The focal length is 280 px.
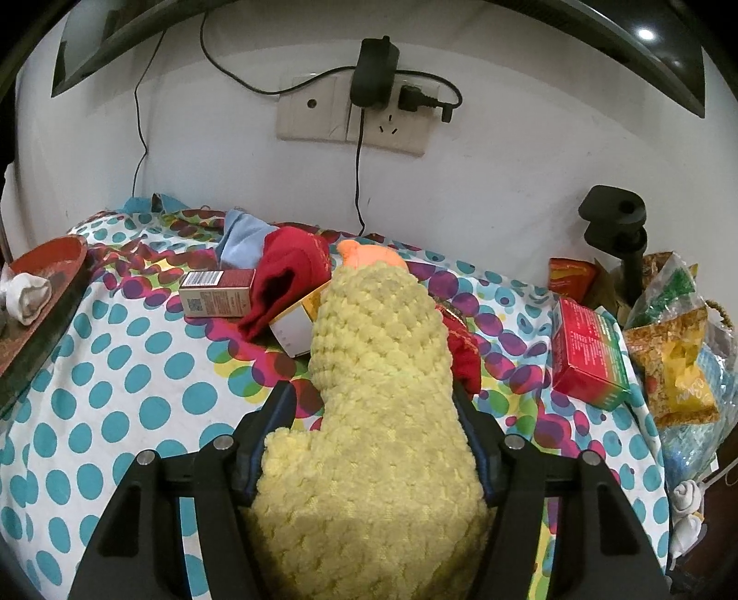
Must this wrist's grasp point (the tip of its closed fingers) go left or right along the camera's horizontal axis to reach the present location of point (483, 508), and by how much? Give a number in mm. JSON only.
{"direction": "right", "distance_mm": 29}

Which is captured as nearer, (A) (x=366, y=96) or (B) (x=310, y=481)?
(B) (x=310, y=481)

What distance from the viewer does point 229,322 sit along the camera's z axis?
8.13 inches

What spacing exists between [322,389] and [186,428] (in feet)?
0.339

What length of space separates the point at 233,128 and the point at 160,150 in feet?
0.506

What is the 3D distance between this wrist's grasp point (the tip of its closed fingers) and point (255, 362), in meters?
0.095

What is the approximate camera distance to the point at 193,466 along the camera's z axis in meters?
0.060

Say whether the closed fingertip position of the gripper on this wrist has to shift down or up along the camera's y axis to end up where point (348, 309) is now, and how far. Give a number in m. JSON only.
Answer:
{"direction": "up", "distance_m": 0.038}

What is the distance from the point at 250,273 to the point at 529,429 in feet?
0.762

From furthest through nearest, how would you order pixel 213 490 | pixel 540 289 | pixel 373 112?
pixel 540 289, pixel 373 112, pixel 213 490

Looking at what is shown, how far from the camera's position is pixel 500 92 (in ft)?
0.665

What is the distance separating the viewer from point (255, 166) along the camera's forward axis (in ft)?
1.000

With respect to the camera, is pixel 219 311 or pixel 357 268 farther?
pixel 219 311

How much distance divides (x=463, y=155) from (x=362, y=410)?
28.6 centimetres

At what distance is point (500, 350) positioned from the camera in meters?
0.222

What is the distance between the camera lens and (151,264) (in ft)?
0.813

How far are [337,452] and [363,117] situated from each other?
0.983 feet

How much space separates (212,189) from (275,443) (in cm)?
38.5

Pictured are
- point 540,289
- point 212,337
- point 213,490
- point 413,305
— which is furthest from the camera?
point 540,289

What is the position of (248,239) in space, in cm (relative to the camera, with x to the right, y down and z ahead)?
(-10.9, -6.7, 23.7)

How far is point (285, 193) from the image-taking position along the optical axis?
0.322m

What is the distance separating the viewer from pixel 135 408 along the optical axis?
0.132 metres

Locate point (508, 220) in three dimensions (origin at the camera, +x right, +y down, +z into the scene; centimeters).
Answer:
(16.3, -10.8, 29.0)

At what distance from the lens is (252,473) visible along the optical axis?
65 millimetres

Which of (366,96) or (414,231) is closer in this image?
(366,96)

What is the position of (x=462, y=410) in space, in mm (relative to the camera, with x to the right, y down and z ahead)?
(32, 33, 90)

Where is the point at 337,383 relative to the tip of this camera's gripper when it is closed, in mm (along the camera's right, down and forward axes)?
(-12, -13, -35)
